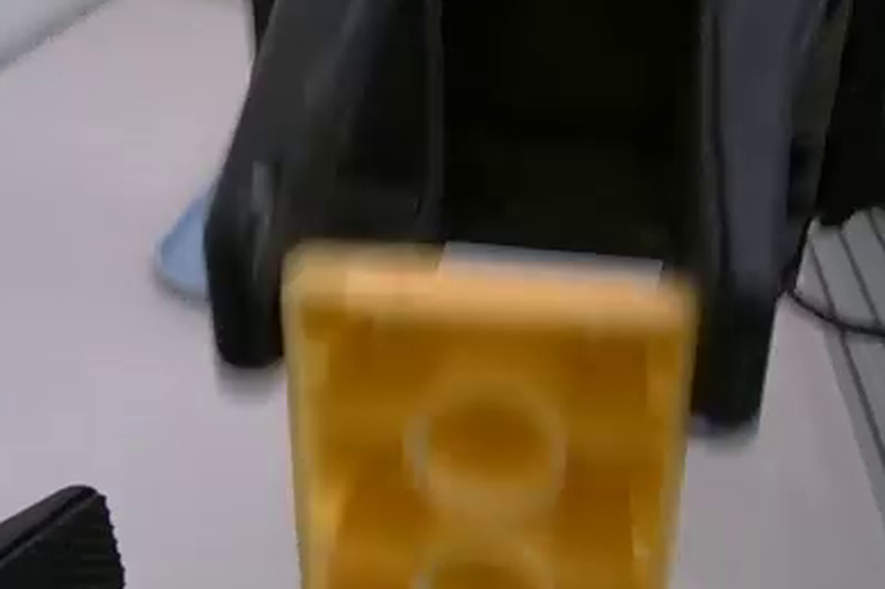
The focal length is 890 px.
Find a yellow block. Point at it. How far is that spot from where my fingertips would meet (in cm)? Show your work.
Where the fingertips would meet: pixel (547, 528), depth ≈ 9.5 cm
Yellow block: pixel (490, 412), depth ≈ 7.3 cm
Forward = object depth - fingertip depth = 7.3 - 9.5 = -2.2 cm
Right of the fingertips ≈ -0.5 cm
Down from the fingertips ≈ -1.8 cm
Distance = √(forward² + right² + down²) = √((-2.2)² + (-0.5)² + (-1.8)²) = 2.9 cm
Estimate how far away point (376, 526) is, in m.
0.077
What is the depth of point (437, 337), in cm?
7.0
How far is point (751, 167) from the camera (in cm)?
7.6
